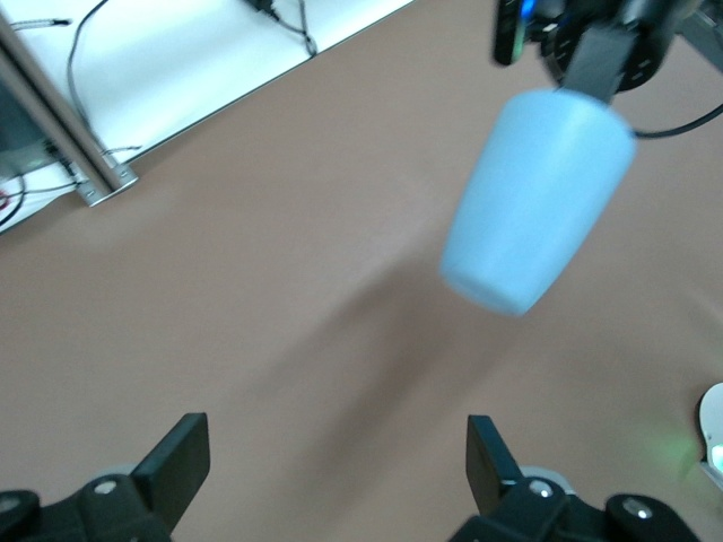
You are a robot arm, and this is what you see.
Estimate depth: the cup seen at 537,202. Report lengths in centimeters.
26
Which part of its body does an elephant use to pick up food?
An elephant uses its trunk to pick up food.
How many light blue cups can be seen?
There is one light blue cup.
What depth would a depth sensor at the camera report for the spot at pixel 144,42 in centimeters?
79
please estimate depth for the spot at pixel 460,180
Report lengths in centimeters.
81
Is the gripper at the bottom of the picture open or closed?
Open
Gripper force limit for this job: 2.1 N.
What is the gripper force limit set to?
2.1 N
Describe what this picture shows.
A light blue cup hangs from a dark device above a plain tan surface, with black gripper fingers at the bottom and a metal bar and cables at the upper left.
